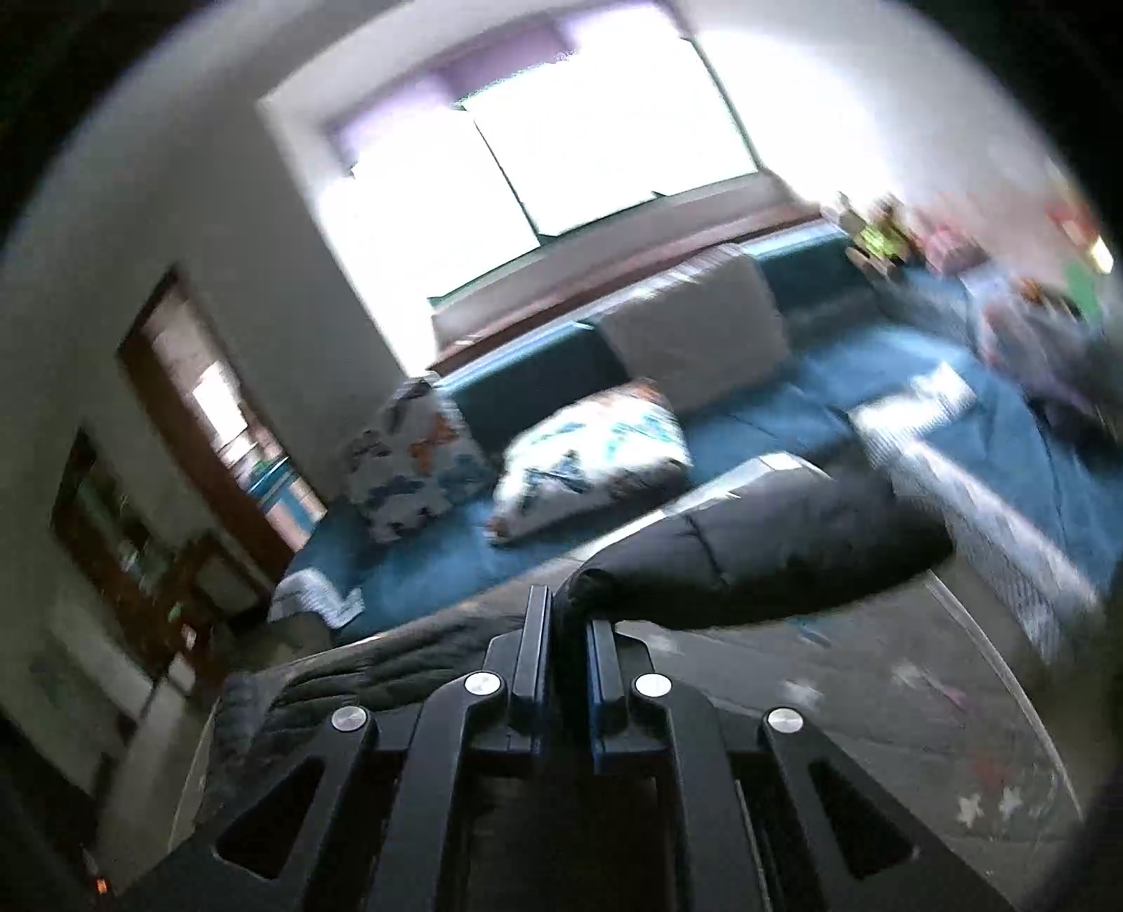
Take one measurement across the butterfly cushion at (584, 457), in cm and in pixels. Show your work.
True size ~ 57.1 cm
Opposite edges: (498, 483), (681, 430)
Size in the image = sqrt((681 - 498)**2 + (483 - 430)**2) = 191 px
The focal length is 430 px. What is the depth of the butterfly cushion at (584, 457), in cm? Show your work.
Distance from the camera = focal length * true size / size in the image = 430 * 57.1 / 191 = 128.5 cm
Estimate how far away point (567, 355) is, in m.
1.501
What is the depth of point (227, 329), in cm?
144.4
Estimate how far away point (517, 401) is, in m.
1.567
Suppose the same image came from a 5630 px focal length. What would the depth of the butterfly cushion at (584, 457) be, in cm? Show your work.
Distance from the camera = focal length * true size / size in the image = 5630 * 57.1 / 191 = 1683.1 cm
